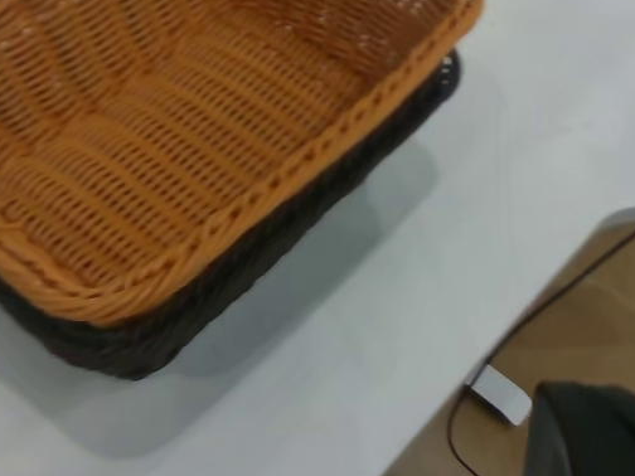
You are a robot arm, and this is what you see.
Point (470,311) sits 0.496 m from the camera.
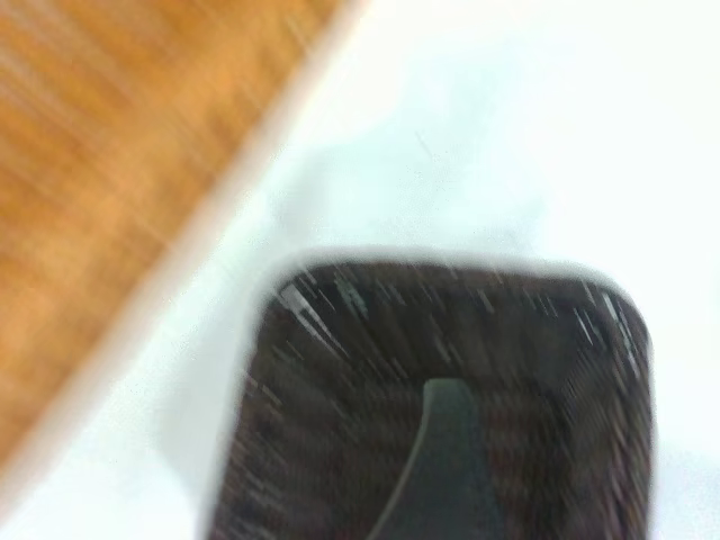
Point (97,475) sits 0.489 m from the camera.
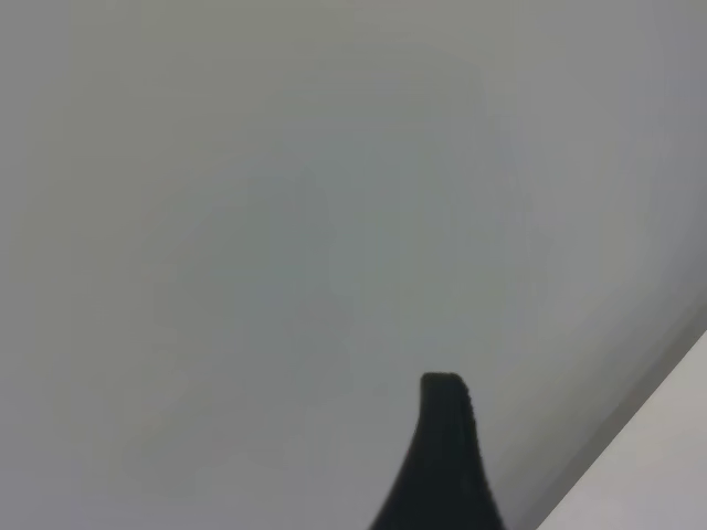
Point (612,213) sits 0.679 m from the camera.
